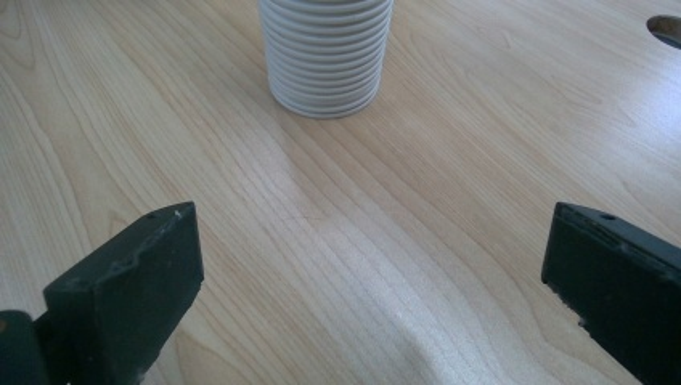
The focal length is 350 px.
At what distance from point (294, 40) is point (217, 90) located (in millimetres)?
78

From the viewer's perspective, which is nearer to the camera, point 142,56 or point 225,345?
point 225,345

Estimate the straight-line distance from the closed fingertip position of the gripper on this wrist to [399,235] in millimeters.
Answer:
69

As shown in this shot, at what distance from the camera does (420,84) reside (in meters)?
0.24

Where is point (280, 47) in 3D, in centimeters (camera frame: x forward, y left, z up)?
(18.3, 3.1, 7.6)

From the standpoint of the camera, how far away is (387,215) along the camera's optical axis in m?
0.18

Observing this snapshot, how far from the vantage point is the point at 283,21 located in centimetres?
16.7

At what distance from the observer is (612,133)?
22.0 centimetres

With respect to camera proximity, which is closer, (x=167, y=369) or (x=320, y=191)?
(x=167, y=369)

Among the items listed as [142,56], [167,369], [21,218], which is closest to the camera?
[167,369]

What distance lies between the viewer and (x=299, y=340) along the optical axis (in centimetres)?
14.8

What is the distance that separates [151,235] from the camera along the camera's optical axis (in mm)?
69

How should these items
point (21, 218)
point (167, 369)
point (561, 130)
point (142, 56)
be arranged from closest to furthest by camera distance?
point (167, 369)
point (21, 218)
point (561, 130)
point (142, 56)

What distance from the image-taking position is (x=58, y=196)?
0.18m

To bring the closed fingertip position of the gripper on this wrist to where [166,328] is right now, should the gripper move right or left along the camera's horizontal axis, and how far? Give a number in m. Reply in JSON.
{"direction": "left", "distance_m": 0.044}

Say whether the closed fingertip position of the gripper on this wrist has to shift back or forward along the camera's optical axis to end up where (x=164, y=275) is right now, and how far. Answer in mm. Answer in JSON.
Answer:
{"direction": "back", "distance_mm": 42}

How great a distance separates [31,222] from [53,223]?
0.01 metres

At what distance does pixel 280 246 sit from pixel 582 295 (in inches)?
4.92

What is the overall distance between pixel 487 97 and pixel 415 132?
6.3cm

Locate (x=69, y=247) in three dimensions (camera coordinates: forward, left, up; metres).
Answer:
(0.166, 0.129, -0.027)

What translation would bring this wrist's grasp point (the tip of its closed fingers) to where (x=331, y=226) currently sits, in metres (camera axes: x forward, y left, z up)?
(0.065, 0.013, -0.011)

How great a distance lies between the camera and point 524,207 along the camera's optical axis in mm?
188

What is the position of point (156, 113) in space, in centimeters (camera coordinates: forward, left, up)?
(21.4, 11.3, 4.9)

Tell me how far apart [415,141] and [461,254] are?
7.3cm

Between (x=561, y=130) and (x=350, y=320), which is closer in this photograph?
(x=350, y=320)

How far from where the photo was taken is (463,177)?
197 millimetres

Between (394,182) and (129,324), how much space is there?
15.1 cm
